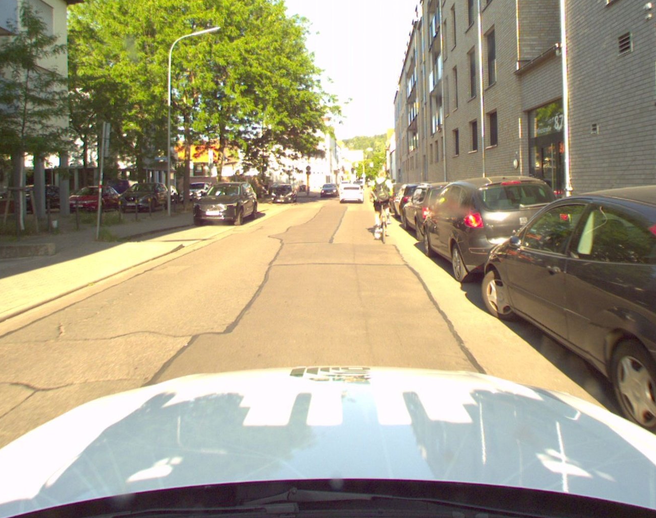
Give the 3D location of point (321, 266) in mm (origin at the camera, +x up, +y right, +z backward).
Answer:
(-91, -128, -9066)

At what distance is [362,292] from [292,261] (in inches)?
122

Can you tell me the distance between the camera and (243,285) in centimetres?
755

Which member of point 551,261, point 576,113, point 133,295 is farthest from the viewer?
point 576,113

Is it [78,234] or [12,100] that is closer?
[12,100]

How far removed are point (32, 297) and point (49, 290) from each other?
1.62 ft

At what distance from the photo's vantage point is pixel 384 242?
12.3 meters

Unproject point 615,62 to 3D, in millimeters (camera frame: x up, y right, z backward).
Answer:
(3667, 5445, -8886)

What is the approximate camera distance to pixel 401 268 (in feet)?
29.3

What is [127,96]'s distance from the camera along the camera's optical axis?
21.9 metres

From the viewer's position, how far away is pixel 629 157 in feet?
28.7

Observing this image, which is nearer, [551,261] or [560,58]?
[551,261]

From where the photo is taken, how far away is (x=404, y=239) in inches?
529

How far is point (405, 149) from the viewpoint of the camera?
56120 millimetres

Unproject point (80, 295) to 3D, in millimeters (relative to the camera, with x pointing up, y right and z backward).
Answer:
(-518, -3735, -7538)

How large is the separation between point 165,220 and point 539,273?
63.5ft

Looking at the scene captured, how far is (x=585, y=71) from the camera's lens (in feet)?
32.9

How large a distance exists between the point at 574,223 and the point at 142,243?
451 inches

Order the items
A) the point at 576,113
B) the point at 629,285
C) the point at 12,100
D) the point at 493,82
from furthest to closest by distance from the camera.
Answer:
the point at 493,82
the point at 12,100
the point at 576,113
the point at 629,285

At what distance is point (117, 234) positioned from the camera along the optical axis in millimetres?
14971

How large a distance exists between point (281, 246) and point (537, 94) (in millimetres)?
7983

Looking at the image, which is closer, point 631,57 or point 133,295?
point 133,295

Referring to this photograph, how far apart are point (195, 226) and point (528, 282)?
56.4 ft
